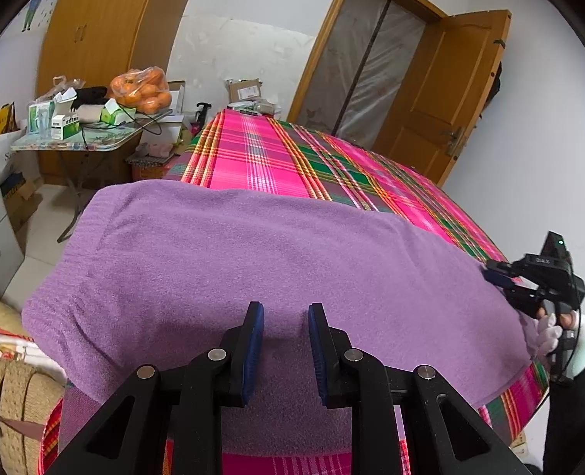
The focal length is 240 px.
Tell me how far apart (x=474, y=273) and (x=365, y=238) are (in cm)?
18.8

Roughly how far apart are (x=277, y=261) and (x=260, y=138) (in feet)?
1.02

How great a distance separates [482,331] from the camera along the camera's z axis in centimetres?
16.8

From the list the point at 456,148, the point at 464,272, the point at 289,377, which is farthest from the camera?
the point at 456,148

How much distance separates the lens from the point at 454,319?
0.17 meters

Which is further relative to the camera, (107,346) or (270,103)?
(270,103)

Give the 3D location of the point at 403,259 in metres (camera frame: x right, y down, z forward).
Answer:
(0.103, 0.020, 0.204)

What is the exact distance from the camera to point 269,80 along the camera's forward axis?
133.9 cm

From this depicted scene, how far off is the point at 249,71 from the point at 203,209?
1563 millimetres

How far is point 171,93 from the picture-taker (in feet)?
3.90

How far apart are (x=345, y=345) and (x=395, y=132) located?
1884 millimetres

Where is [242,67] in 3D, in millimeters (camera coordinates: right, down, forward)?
(-320, -1123, 1258)

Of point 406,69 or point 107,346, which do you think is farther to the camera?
point 406,69

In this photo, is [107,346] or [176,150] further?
[176,150]

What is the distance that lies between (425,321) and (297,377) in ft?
0.38

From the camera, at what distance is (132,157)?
3.623ft

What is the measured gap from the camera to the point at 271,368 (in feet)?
0.33

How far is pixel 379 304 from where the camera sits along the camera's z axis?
153 millimetres

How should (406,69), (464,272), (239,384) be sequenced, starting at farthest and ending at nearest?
(406,69)
(464,272)
(239,384)

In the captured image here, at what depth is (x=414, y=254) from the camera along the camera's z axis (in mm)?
218

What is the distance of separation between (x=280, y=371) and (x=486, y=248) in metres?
0.56

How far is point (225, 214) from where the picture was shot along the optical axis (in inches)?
6.75

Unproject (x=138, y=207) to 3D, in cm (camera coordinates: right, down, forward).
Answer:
(-10.5, -2.1, 13.8)
